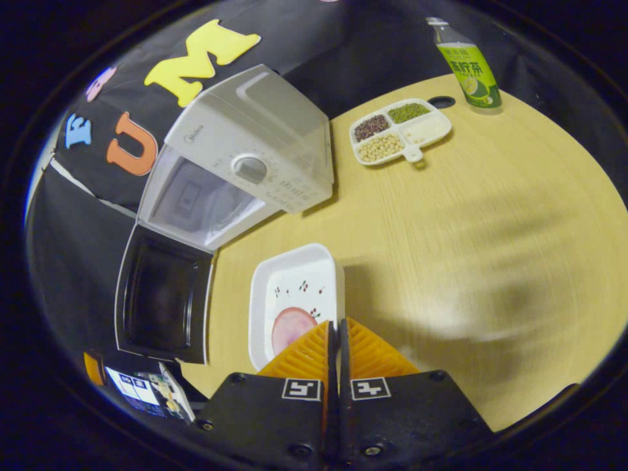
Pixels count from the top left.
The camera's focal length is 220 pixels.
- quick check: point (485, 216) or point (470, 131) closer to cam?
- point (485, 216)
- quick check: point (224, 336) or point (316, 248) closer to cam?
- point (316, 248)
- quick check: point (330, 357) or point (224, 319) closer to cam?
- point (330, 357)
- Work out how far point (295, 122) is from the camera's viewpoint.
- roughly 27.4 centimetres
